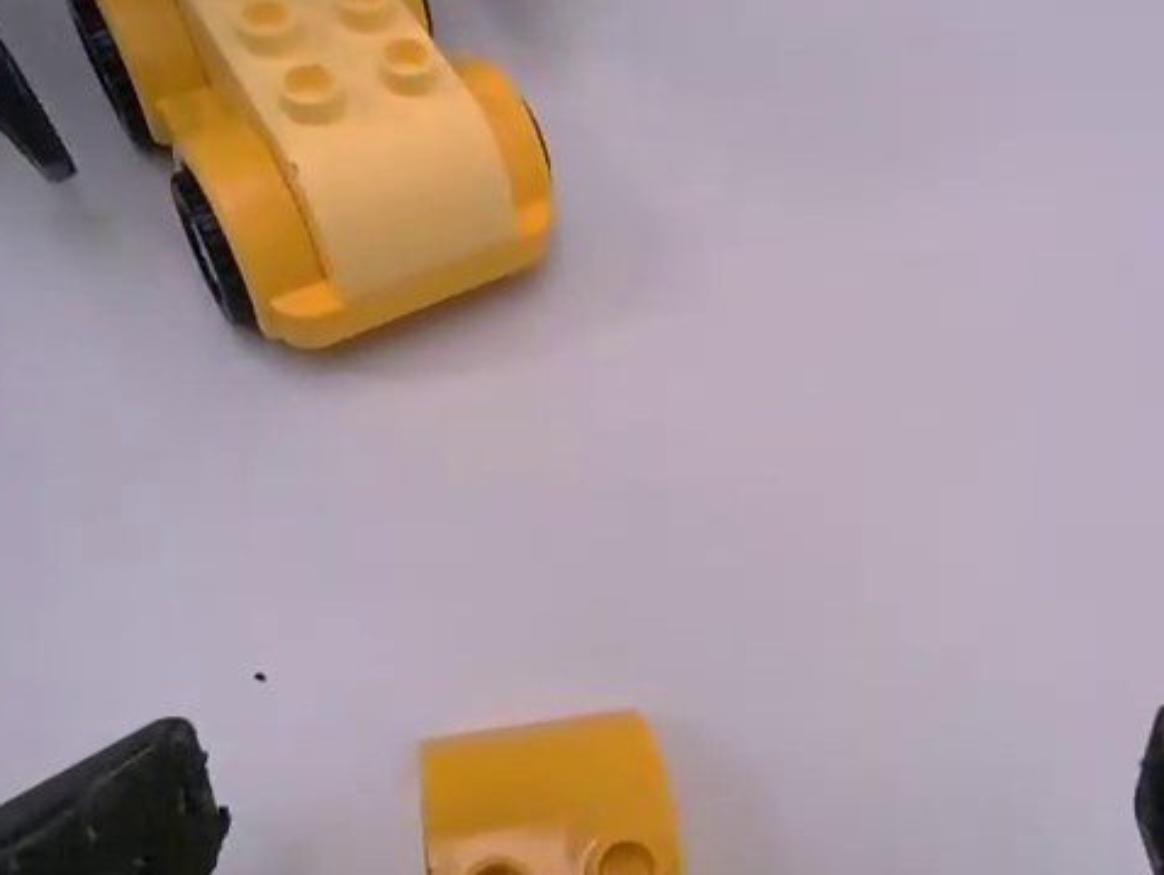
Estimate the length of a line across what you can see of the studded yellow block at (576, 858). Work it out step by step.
Real size ≈ 3.0 cm
Endpoints: (429, 872), (677, 850)
Apparent size = √((677 − 429)² + (872 − 850)²) = 249 px
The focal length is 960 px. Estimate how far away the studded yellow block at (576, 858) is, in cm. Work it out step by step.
Depth = focal length × real size / apparent size = 960 × 3.0 / 249 = 11.6 cm
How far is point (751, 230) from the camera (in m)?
0.206
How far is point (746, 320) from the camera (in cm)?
19.4
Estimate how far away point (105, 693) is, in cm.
13.8
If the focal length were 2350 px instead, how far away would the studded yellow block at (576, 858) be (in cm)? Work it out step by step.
Depth = focal length × real size / apparent size = 2350 × 3.0 / 249 = 28.3 cm
